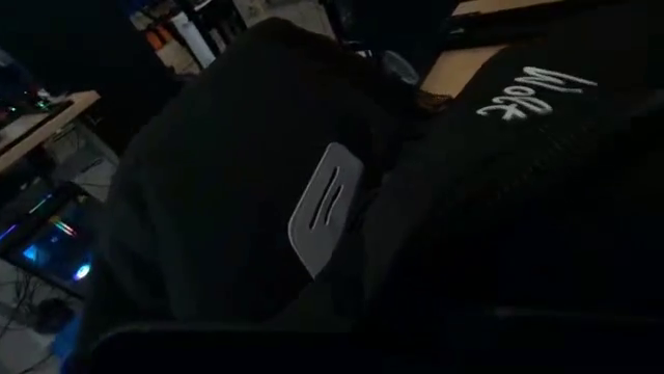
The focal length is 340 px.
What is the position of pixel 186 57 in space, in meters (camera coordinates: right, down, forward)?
(-1.542, -1.377, 3.469)

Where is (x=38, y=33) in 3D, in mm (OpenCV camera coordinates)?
(-2119, -1120, 2385)

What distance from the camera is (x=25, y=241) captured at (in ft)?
5.37

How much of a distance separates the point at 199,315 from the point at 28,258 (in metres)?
2.05

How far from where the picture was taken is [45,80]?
2.46 meters

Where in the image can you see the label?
[326,206]

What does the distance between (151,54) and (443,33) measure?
10.237 feet

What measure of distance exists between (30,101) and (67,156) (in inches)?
19.85

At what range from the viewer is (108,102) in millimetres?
2781

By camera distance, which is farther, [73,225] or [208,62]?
[208,62]

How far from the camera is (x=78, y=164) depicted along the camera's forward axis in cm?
203.5

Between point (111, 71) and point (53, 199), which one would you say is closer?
point (53, 199)

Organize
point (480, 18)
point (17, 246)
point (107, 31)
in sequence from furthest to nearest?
1. point (107, 31)
2. point (17, 246)
3. point (480, 18)

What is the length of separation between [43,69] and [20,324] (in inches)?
70.09

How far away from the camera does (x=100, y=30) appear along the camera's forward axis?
2626 mm

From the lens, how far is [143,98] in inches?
116.93

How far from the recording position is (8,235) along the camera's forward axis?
5.357 ft

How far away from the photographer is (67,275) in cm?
178.0
